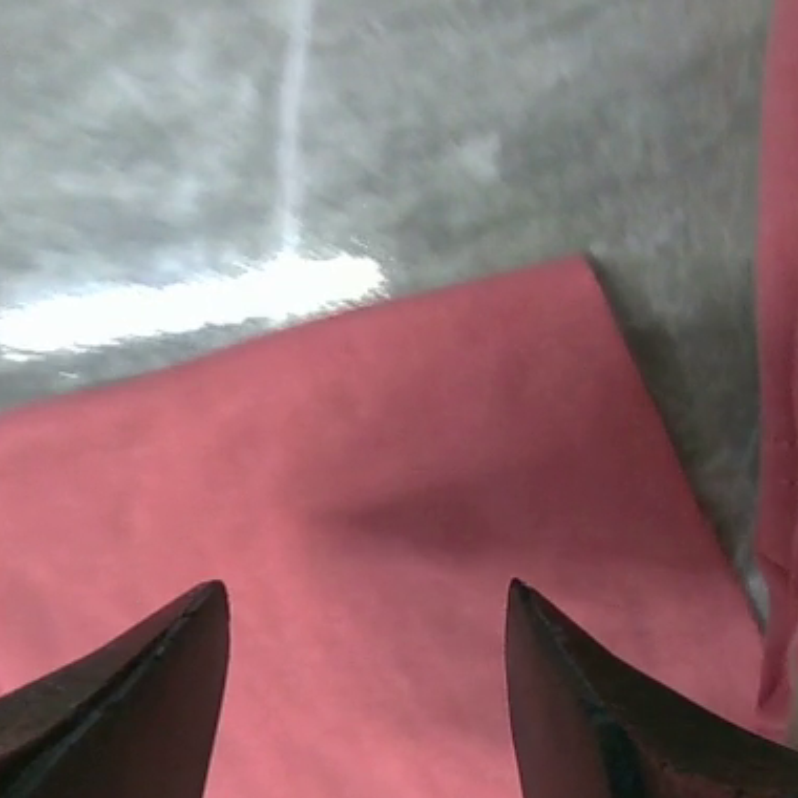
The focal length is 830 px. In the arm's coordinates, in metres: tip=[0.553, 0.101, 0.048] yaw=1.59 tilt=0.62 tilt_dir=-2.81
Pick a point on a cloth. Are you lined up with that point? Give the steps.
Cloth: at (368, 467)
Going straight down, the gripper lands at: (396, 552)
Error right in the picture ≈ -0.005 m
Error up in the picture ≈ 0.018 m
Picture right, in the arm's axes = (cos(yaw), sin(yaw)) = (cos(1.59), sin(1.59)) = (-0.019, 1.000)
Picture up, in the arm's axes = (-sin(yaw), cos(yaw)) = (-1.000, -0.019)
Move = error right * picture right + error up * picture up = -0.005 * (-0.019, 1.000) + 0.018 * (-1.000, -0.019) = (-0.018, -0.005) m
Target = tip + move = (0.553, 0.101) + (-0.018, -0.005) = (0.535, 0.096) m
Length of the move = sqrt((-0.018)^2 + (-0.005)^2) = 0.019 m
Lined up (within 0.02 m)? 0.019 < 0.02, so yes
